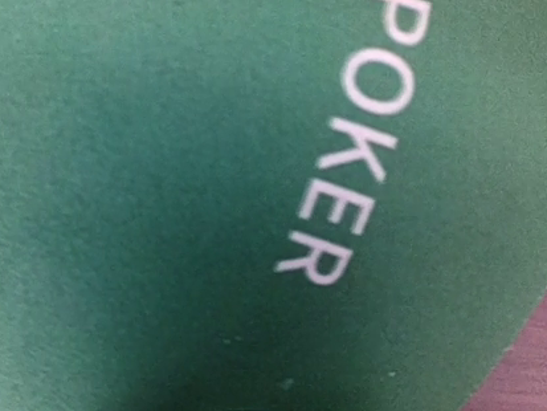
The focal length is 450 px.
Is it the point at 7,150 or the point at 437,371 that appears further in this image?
the point at 437,371

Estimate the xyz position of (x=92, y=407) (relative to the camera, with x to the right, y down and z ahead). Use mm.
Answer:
(-35, 39, 76)

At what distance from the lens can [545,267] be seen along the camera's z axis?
0.249 ft

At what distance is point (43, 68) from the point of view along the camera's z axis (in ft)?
0.183

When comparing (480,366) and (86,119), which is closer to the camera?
(86,119)

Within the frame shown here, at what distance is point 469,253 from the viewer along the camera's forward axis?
7.3cm

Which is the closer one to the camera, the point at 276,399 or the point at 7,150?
the point at 7,150

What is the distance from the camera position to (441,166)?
67mm

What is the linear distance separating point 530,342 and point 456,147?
51 millimetres

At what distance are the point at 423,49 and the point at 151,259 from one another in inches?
2.03

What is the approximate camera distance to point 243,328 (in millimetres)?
73

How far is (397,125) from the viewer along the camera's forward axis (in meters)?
0.064

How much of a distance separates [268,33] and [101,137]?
2.7 centimetres

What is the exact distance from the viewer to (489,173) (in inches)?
2.69

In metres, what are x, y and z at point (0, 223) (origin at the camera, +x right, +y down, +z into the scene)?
(-0.043, 0.002, 0.062)

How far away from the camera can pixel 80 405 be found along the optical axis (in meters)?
0.075

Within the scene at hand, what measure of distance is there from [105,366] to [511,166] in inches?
3.10

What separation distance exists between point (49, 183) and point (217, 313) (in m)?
0.034

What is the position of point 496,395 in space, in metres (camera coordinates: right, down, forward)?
(0.052, 0.042, 0.089)

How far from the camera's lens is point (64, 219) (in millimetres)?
63

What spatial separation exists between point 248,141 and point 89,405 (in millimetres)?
59
